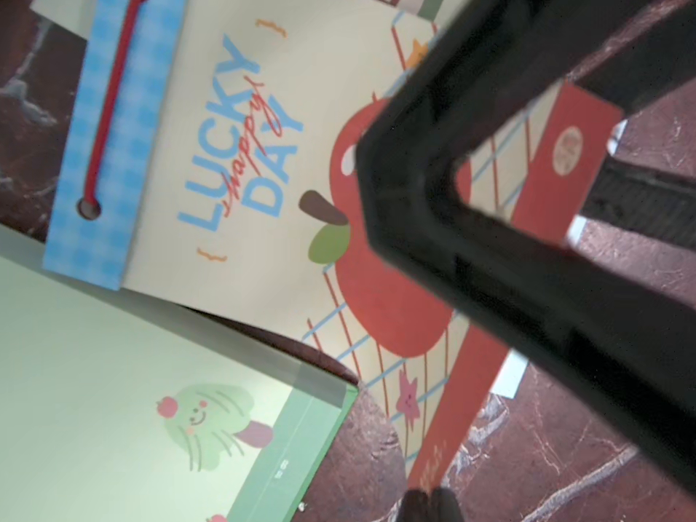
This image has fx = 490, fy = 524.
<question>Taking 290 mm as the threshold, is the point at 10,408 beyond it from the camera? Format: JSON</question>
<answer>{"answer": false}</answer>
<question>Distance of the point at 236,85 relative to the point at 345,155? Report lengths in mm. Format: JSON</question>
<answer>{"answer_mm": 34}</answer>
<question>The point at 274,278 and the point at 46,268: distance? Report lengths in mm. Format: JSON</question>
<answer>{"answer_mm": 59}</answer>
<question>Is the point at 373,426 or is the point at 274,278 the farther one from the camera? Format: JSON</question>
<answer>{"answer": "point at 373,426"}</answer>
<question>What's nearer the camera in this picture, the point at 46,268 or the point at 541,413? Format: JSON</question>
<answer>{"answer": "point at 46,268"}</answer>
